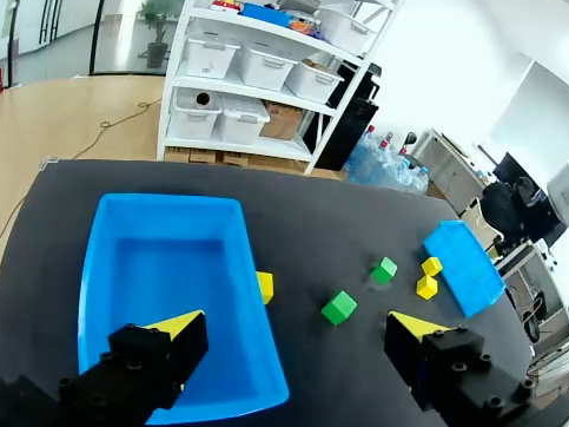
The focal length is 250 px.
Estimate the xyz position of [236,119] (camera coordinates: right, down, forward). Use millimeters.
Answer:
(-303, -583, 1448)

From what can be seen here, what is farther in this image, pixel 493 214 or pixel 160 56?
pixel 160 56

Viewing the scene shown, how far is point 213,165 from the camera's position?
441mm

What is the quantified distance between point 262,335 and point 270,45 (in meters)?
1.863

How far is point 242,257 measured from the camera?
257 millimetres

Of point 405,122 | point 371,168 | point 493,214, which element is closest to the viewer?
point 493,214

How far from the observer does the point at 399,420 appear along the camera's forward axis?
218 mm

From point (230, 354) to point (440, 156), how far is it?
11.070 feet

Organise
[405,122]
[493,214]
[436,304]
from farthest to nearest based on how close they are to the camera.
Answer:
[405,122], [493,214], [436,304]

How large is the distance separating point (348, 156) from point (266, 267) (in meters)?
1.903

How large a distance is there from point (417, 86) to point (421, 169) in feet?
3.085

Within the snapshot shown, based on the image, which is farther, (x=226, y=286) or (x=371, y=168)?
(x=371, y=168)

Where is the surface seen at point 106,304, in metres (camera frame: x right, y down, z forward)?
(-0.191, 0.094, 0.201)

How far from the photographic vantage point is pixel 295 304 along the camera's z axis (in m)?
0.307

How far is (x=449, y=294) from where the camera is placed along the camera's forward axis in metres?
0.440

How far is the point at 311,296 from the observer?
1.063 feet

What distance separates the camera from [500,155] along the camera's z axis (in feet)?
7.386

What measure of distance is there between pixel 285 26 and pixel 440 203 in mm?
1209

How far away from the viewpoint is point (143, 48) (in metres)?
1.883

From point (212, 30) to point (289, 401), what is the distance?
1920 mm

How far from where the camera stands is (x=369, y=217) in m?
0.511

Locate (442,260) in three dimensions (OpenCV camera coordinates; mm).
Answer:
(357, 103, 474)

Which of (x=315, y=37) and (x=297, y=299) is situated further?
(x=315, y=37)
